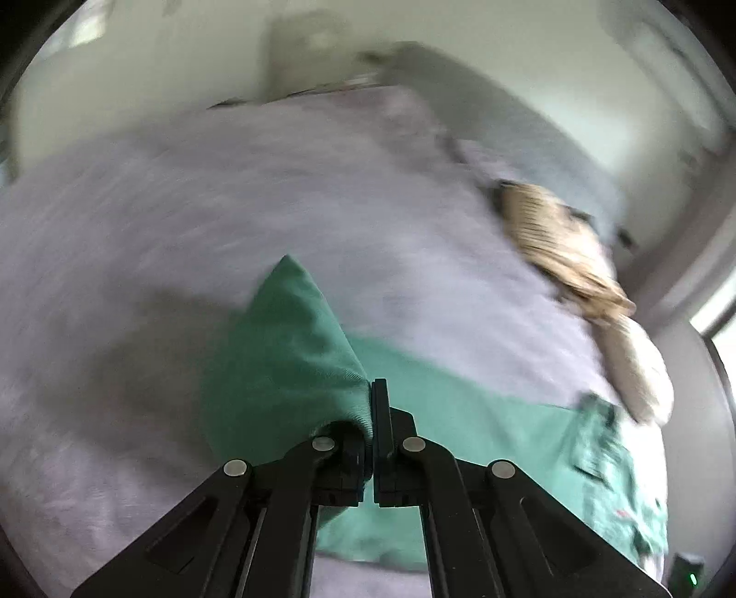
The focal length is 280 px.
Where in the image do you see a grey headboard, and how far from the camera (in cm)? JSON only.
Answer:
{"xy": [528, 134], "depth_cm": 114.1}

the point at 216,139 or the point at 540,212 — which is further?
the point at 540,212

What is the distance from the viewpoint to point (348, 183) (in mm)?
460

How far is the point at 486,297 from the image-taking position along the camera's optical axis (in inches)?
16.56

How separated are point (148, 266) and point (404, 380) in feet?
0.843

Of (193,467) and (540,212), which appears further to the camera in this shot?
(540,212)

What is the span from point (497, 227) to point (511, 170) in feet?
2.324

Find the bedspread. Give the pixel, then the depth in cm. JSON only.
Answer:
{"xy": [229, 193], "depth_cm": 30.6}

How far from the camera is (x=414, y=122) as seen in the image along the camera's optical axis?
1.040 meters

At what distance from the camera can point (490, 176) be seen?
0.936m

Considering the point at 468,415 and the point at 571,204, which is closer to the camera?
the point at 468,415

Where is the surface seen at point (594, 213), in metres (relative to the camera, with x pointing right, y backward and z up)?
(1.331, -1.206, 0.585)

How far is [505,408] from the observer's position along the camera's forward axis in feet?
0.938

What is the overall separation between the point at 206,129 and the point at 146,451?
1.840 ft

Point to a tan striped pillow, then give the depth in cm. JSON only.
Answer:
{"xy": [557, 248], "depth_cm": 64.6}

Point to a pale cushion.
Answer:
[644, 368]

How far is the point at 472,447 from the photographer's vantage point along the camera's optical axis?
0.775 feet

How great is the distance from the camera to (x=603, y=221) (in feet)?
3.956

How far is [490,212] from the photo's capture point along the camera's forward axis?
2.570 feet

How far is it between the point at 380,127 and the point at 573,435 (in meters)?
1.141

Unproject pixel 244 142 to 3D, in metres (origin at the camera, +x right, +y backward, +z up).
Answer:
(-0.228, -0.415, 0.311)
